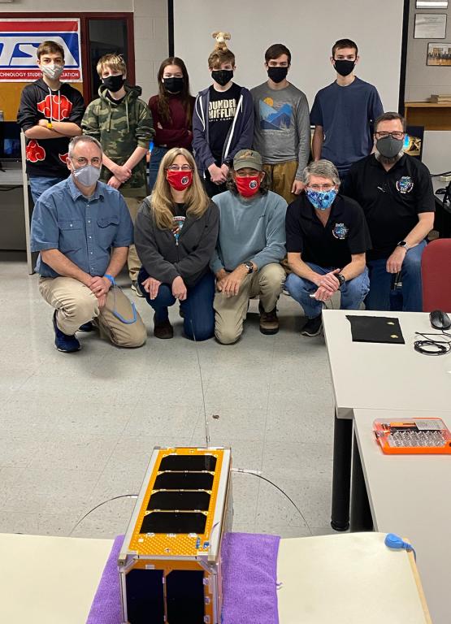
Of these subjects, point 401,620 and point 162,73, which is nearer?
point 401,620

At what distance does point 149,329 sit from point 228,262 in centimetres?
65

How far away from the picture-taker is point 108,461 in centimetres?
308

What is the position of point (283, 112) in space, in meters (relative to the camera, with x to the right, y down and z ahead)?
(0.37, -1.28, 4.94)

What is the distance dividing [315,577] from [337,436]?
3.47ft

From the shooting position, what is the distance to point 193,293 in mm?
4508

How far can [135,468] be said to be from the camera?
3.02 metres

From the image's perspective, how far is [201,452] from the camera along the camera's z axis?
58.0 inches

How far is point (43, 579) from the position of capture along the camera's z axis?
54.1 inches

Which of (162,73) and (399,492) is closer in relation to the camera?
(399,492)

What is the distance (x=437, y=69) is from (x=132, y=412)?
182 inches

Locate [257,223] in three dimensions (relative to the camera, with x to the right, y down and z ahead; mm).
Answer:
(186, -522, 4516)

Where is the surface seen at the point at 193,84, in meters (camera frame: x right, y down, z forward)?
(-0.26, -1.88, 6.34)

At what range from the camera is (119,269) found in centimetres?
438

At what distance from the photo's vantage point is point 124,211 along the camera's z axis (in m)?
4.38

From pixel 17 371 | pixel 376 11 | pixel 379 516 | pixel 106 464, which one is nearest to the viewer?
pixel 379 516

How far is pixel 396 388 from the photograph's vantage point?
2.24 m

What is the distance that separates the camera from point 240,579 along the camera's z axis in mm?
1374

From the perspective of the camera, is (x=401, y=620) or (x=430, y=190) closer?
(x=401, y=620)

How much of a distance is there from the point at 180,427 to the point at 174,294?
1164 mm

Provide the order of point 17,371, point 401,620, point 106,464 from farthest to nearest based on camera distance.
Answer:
1. point 17,371
2. point 106,464
3. point 401,620

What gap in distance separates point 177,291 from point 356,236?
3.40 ft

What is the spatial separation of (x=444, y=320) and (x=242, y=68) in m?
4.10
